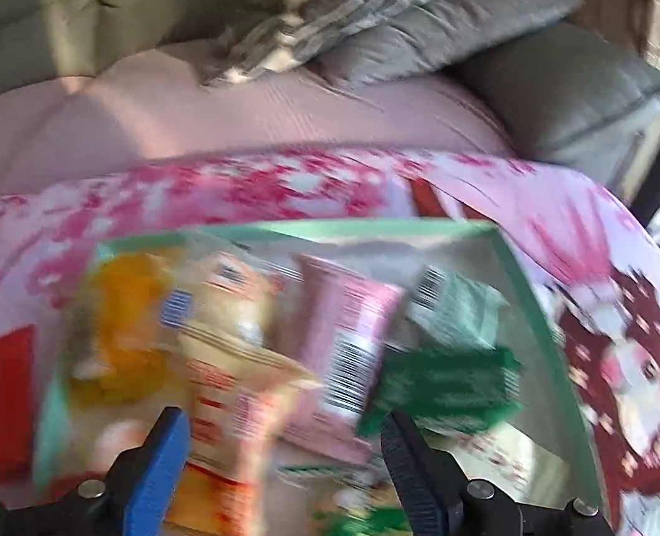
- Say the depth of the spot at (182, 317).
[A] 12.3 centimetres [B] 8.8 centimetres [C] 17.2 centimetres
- C
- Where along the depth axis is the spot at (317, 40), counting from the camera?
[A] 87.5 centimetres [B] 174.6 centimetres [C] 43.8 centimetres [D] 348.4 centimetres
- C
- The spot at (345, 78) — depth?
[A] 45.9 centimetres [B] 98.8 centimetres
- A
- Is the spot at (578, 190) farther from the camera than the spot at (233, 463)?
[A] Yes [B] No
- A
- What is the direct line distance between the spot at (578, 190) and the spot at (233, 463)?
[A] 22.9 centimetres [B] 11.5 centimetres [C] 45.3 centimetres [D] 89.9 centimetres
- C
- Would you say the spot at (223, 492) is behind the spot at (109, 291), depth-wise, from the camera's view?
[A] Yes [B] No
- B
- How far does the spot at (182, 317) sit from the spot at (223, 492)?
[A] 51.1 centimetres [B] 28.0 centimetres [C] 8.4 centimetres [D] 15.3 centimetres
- C
